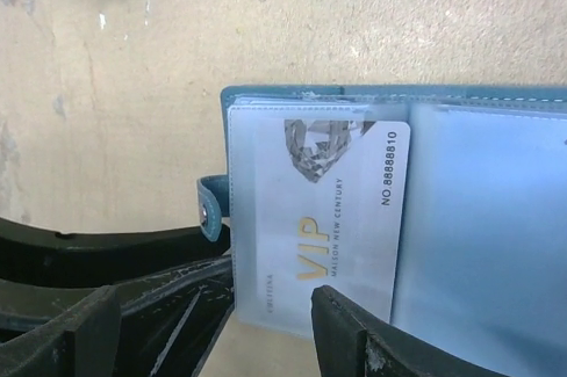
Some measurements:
Going to the white VIP card near [329, 191] and then back again, does the gripper move rightward first, in the camera's view?
=> Yes.
If this photo were flipped horizontally, which side would the card holder near [488, 276] be on, right or left?
=> Left.
